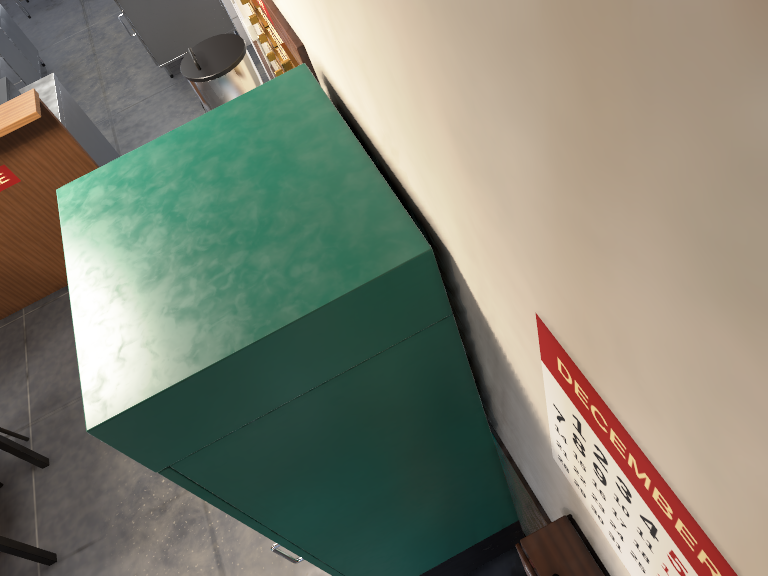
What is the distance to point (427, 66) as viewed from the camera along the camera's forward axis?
0.543 meters

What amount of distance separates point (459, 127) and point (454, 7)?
0.451ft

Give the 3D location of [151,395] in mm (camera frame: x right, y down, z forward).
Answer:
(-329, 152, 878)

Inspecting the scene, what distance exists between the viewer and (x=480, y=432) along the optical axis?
1433 mm

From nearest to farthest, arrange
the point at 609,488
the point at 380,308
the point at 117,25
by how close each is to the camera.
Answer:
the point at 609,488, the point at 380,308, the point at 117,25

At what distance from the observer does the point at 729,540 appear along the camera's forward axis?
432mm

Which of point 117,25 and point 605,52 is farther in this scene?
point 117,25

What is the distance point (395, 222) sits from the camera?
94.3cm

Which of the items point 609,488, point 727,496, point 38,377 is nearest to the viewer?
point 727,496

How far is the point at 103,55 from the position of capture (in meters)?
5.340

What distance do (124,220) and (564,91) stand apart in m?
0.964

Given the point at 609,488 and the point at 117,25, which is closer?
the point at 609,488

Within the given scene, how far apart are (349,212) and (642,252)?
677 mm

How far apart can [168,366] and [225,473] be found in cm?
29.7

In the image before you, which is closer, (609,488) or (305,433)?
(609,488)

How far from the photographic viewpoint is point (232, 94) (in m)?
2.203

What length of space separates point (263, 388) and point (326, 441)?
25.3cm

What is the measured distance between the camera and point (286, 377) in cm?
97.3

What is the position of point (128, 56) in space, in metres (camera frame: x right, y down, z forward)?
(-2.145, -1.944, 5.215)

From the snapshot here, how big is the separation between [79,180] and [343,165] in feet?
1.832

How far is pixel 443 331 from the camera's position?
1064mm

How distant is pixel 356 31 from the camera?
0.745m

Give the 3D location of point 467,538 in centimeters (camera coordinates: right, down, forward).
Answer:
(26.7, 80.2, 198.9)
